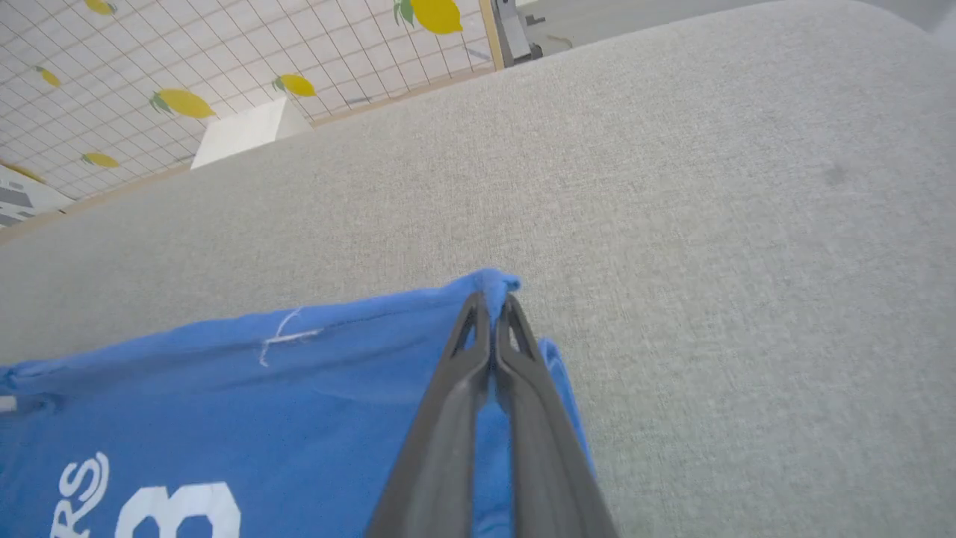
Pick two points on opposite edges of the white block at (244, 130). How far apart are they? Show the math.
Real size: about 23.8 cm
Edges: (200, 145), (300, 112)
Size in the image = sqrt((300 - 200)^2 + (145 - 112)^2) = 105 px
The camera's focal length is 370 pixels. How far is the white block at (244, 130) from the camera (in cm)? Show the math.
Depth = focal length * real size / size in the image = 370 * 23.8 / 105 = 83.9 cm
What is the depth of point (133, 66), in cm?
70.6
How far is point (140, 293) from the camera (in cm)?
27.7
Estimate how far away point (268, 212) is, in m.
0.285
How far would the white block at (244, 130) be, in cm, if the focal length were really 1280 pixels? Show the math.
Depth = focal length * real size / size in the image = 1280 * 23.8 / 105 = 290.1 cm
